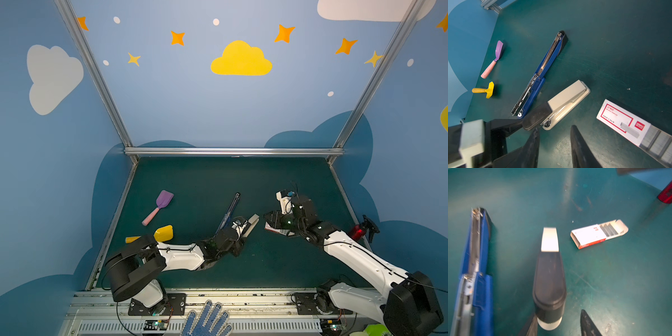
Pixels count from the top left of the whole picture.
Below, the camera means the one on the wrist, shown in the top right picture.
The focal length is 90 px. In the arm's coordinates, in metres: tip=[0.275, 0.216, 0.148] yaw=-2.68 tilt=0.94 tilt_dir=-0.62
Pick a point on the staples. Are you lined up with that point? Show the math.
Staples: at (621, 120)
Where the gripper would land if lowered vertically: (586, 119)
Gap right in the image ≈ 0.063 m
Gap up in the image ≈ 0.001 m
Image right, in the arm's axes = (cos(yaw), sin(yaw)) = (cos(-2.68), sin(-2.68)) = (-0.895, -0.445)
Image up, in the arm's axes = (-sin(yaw), cos(yaw)) = (0.445, -0.895)
Move = gap right × image right + gap up × image up = 0.063 × (-0.895, -0.445) + 0.001 × (0.445, -0.895) = (-0.056, -0.029) m
Target = tip + move = (0.275, 0.216) + (-0.056, -0.029) = (0.219, 0.187) m
Distance to move = √((-0.056)² + (-0.029)²) = 0.063 m
Lined up (within 0.02 m)? 0.063 ≥ 0.02, so no
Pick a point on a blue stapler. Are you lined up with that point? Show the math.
Blue stapler: at (546, 65)
Where the gripper would land if lowered vertically: (586, 119)
Gap right in the image ≈ -0.093 m
Gap up in the image ≈ 0.134 m
Image right, in the arm's axes = (cos(yaw), sin(yaw)) = (cos(-2.68), sin(-2.68)) = (-0.895, -0.445)
Image up, in the arm's axes = (-sin(yaw), cos(yaw)) = (0.445, -0.895)
Move = gap right × image right + gap up × image up = -0.093 × (-0.895, -0.445) + 0.134 × (0.445, -0.895) = (0.143, -0.079) m
Target = tip + move = (0.275, 0.216) + (0.143, -0.079) = (0.418, 0.137) m
Distance to move = √(0.143² + (-0.079)²) = 0.163 m
Lined up (within 0.02 m)? 0.163 ≥ 0.02, so no
